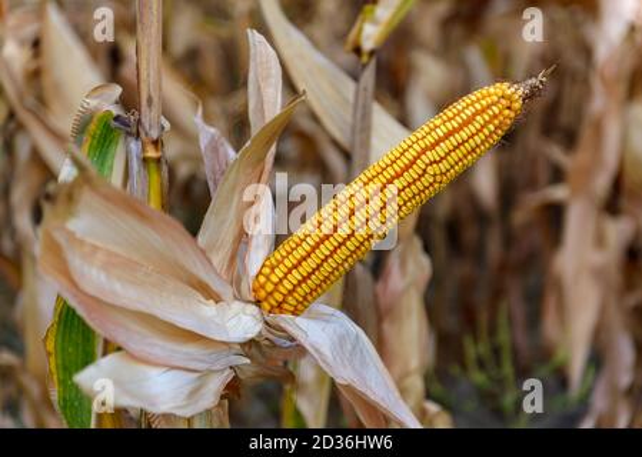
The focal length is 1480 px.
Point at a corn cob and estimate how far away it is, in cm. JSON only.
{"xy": [392, 182], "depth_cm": 79.1}
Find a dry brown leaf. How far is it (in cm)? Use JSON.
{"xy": [156, 386], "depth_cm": 80.7}
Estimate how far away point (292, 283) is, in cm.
81.7
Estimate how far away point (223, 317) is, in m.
0.83
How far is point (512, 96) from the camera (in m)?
0.80
